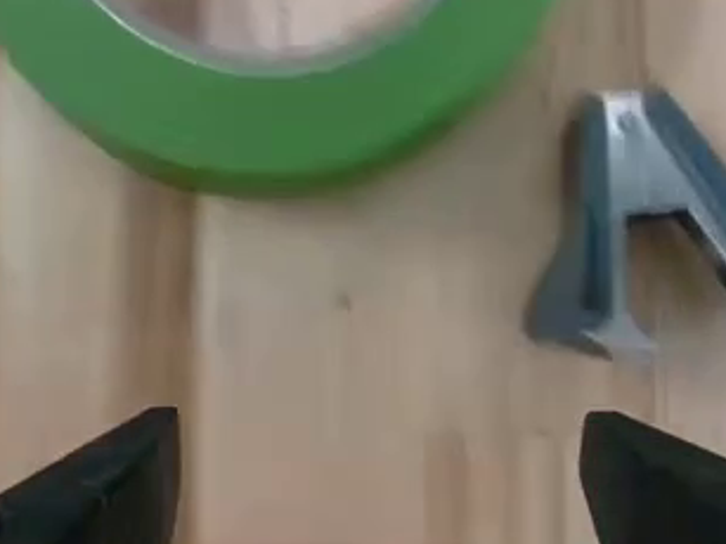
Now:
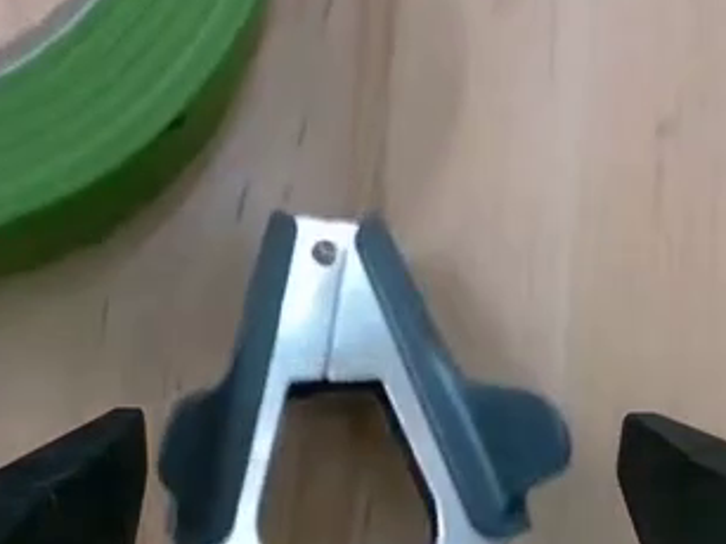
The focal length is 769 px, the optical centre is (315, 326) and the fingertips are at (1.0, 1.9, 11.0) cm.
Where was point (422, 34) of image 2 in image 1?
out of view
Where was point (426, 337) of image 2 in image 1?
[716, 169]
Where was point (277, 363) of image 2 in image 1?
[614, 202]
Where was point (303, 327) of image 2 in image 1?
[625, 175]
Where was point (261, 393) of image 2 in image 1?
[608, 224]
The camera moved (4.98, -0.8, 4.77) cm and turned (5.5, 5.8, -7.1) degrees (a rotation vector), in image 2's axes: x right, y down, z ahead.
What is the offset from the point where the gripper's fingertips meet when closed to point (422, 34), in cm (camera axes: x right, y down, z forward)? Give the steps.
In image 1: out of view, so can't triangulate
Depth ≈ 13.9 cm
Right of the camera = (x - centre x) * depth / focal length = (422 - 315) * 13.9 / 769 = 1.9 cm
Down from the camera = (y - centre y) * depth / focal length = (34 - 326) * 13.9 / 769 = -5.3 cm
From the fingertips = (right, down, depth) - fingertips = (1.9, -5.3, 13.9) - (1.0, 1.9, 11.0) = (0.9, -7.2, 2.9) cm
Between the fingers? no
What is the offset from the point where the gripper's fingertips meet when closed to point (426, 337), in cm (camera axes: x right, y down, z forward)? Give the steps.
In image 1: (716, 169)
Lens distortion: small
Corrected for the turn = (716, 169) rotated by (-5.5, -5.8, 7.1) degrees = (629, 293)
Shift in x = 629 - 426 = 203 px
Pixels from centre = 629 - 315 = 314 px
Depth = (focal length * move right - pixels from centre * move ahead) / shift = (769 * 4.98 - 314 * 4.77) / 203 = (3829.62 - 1497.78) / 203 = 2331.84 / 203 = 11.5 cm
Right of the camera = (x - centre x) * depth / focal length = (426 - 315) * 11.5 / 769 = 1.7 cm
Down from the camera = (y - centre y) * depth / focal length = (337 - 326) * 11.5 / 769 = 0.2 cm
From the fingertips = (right, down, depth) - fingertips = (1.7, 0.2, 11.5) - (1.0, 1.9, 11.0) = (0.7, -1.7, 0.5) cm
Between the fingers? maybe
